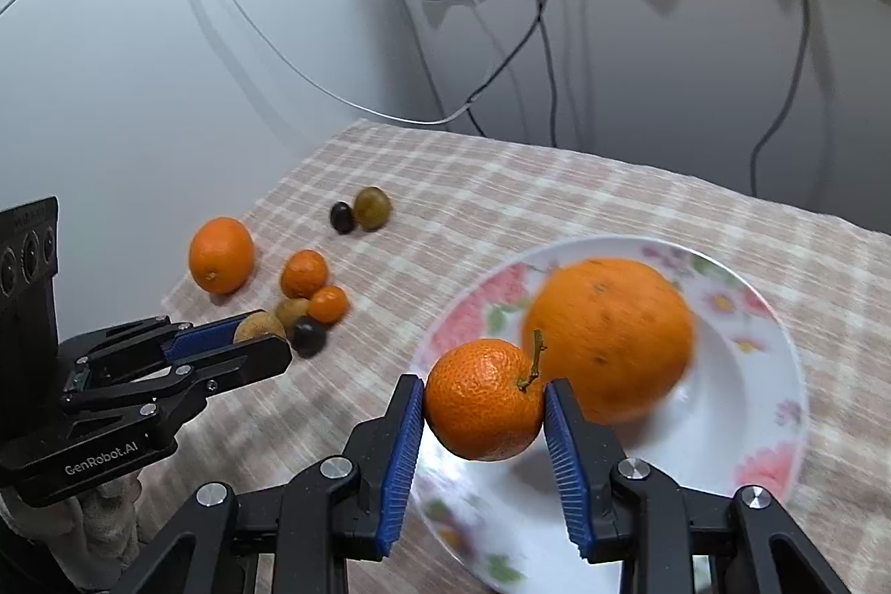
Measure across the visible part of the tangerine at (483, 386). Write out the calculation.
True size ≈ 3.6 cm
Endpoints: (483, 338), (483, 461)
Apparent size = 461 - 338 = 123 px
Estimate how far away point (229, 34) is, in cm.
34.4
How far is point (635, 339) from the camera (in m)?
0.14
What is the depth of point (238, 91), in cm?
38.4
